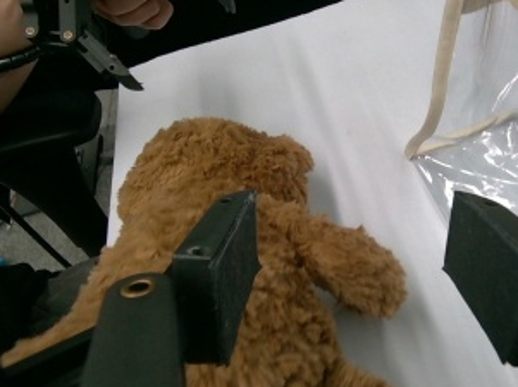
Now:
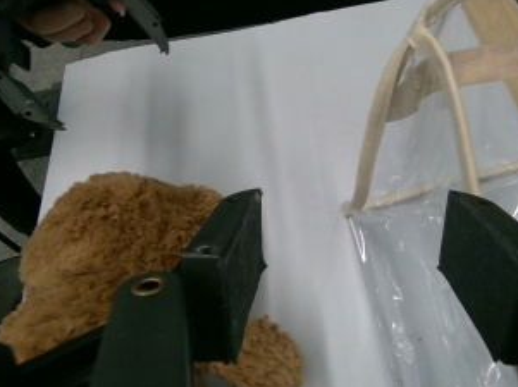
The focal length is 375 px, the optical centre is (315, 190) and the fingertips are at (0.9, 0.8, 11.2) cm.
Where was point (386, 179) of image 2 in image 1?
[444, 123]
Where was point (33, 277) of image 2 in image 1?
[134, 207]
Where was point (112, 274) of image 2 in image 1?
[215, 184]
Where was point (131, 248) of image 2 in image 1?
[227, 166]
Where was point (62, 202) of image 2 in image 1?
[153, 141]
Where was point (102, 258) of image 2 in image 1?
[202, 174]
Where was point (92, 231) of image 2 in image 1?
[189, 153]
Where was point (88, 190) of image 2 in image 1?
[176, 128]
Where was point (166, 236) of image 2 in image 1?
[255, 159]
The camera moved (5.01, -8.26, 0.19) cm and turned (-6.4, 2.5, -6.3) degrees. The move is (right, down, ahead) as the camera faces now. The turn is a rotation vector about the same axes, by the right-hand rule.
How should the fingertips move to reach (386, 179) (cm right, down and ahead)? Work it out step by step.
In image 1: (444, 123)
Lens distortion: small
With the camera's turn undone = (444, 123) rotated by (6.4, -2.5, 6.3) degrees = (438, 94)
Shift in y = 94 − 179 = -85 px
Pixels from centre = 94 − 190 = -96 px
Depth = (focal length × move down − pixels from centre × move ahead) / shift = (375 × (-8.26) − (-96) × 0.19) / (-85) = (-3097.5 − (-18.24)) / (-85) = -3079.26 / (-85) = 36.2 cm
Right of the camera = (x − centre x) × depth / focal length = (386 − 315) × 36.2 / 375 = 6.9 cm
Down from the camera = (y − centre y) × depth / focal length = (179 − 190) × 36.2 / 375 = -1.1 cm
Offset = (right, down, depth) − fingertips = (6.9, -1.1, 36.2) − (0.9, 0.8, 11.2) = (6.0, -1.9, 25.0) cm
If I closed now, would that point be between the fingertips? no
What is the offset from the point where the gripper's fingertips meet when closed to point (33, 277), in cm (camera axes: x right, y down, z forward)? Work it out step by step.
In image 1: (134, 207)
Lens distortion: small
With the camera's turn undone = (134, 207) rotated by (6.4, -2.5, 6.3) degrees = (114, 144)
Shift in y = 144 − 277 = -133 px
Pixels from centre = 144 − 190 = -46 px
Depth = (focal length × move down − pixels from centre × move ahead) / shift = (375 × (-8.26) − (-46) × 0.19) / (-133) = (-3097.5 − (-8.74)) / (-133) = -3088.76 / (-133) = 23.2 cm
Right of the camera ≈ -17.7 cm
Down from the camera ≈ 5.5 cm
Offset = (right, down, depth) − fingertips = (-17.7, 5.5, 23.2) − (0.9, 0.8, 11.2) = (-18.6, 4.7, 12.0) cm
If I closed now, would that point be between the fingertips? no
